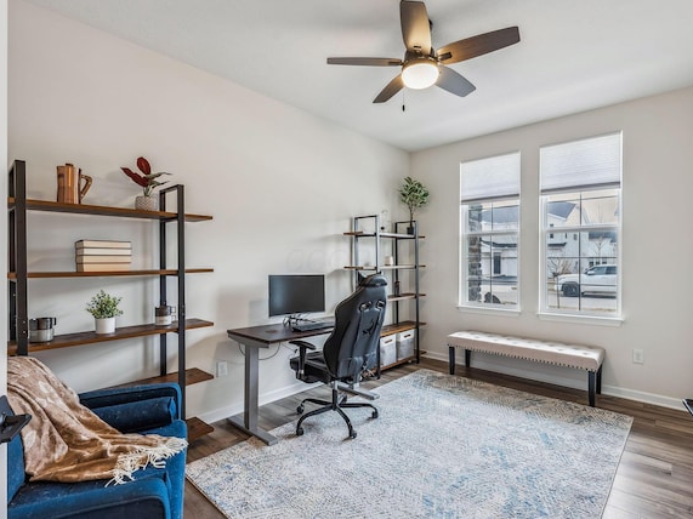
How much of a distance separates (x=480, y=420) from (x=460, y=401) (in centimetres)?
37

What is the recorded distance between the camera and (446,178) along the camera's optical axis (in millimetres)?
4604

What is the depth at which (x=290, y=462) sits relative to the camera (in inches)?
92.5

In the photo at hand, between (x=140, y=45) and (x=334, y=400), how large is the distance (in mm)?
2892

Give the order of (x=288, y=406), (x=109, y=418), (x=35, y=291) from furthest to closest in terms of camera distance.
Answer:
(x=288, y=406) → (x=35, y=291) → (x=109, y=418)

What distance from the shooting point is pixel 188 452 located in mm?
2511

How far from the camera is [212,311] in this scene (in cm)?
301

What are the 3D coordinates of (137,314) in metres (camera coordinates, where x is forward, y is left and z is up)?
(2.61, 1.42, -0.38)

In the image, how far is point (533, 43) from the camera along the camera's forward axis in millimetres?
2442

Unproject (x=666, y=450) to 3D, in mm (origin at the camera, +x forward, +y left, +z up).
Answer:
(2390, -2125, -1266)

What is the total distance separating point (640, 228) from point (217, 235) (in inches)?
144

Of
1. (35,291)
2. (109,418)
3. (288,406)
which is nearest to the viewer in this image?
(109,418)

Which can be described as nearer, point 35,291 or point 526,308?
point 35,291

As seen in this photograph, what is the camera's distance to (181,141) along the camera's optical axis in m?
2.83

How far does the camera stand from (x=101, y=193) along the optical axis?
97.3 inches

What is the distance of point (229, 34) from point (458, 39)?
1.49 m

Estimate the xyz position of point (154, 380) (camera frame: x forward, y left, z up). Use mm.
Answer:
(2578, 1289, -814)

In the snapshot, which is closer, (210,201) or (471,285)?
(210,201)

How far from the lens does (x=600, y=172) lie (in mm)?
3485

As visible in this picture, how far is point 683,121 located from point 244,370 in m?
4.20

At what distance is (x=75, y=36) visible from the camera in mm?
2352

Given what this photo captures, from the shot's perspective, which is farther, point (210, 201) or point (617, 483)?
point (210, 201)

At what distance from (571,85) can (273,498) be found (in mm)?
3666
